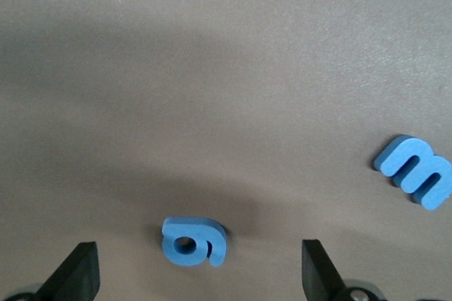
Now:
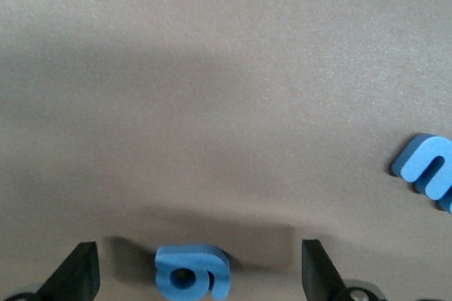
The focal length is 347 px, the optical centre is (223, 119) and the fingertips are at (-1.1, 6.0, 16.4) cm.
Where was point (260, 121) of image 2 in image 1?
[260, 115]
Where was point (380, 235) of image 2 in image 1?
[359, 221]
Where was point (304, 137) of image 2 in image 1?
[298, 131]
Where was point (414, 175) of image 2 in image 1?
[392, 170]
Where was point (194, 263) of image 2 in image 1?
[195, 233]
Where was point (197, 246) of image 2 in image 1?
[198, 219]
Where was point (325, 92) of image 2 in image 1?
[319, 93]
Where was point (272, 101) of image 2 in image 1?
[272, 98]
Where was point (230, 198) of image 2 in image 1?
[229, 179]
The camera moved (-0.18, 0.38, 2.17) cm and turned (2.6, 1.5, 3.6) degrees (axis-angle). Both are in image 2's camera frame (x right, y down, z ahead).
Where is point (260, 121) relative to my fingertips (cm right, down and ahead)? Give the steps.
In image 1: (260, 115)
Lens distortion: small
Without the rotation = (260, 115) rotated by (-2.6, -1.5, -3.6) degrees = (251, 129)
Shift in x = 251 - 260 = -9 px, too small to triangulate
Estimated depth: about 14.7 cm
Right of the camera = (x - centre x) * depth / focal length = (260 - 223) * 14.7 / 347 = 1.6 cm
Down from the camera = (y - centre y) * depth / focal length = (121 - 119) * 14.7 / 347 = 0.1 cm
From the fingertips = (right, down, depth) - fingertips = (1.6, 0.1, 14.7) - (-1.1, 6.0, 16.4) = (2.7, -5.9, -1.7) cm
Between the fingers? no
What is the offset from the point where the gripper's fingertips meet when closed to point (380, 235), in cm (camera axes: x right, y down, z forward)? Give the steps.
In image 1: (359, 221)
Lens distortion: small
Without the rotation = (359, 221) rotated by (-2.6, -1.5, -3.6) degrees = (357, 229)
Shift in x = 357 - 380 = -23 px
Pixels from centre = 357 - 223 = 134 px
Depth = (focal length * move right - pixels from centre * move ahead) / shift = (347 * (-0.18) - 134 * 2.17) / (-23) = (-62.46 - 290.78) / (-23) = -353.24 / (-23) = 15.4 cm
Right of the camera = (x - centre x) * depth / focal length = (380 - 223) * 15.4 / 347 = 7.0 cm
Down from the camera = (y - centre y) * depth / focal length = (235 - 119) * 15.4 / 347 = 5.1 cm
From the fingertips = (right, down, depth) - fingertips = (7.0, 5.1, 15.4) - (-1.1, 6.0, 16.4) = (8.1, -0.9, -1.0) cm
Between the fingers? no
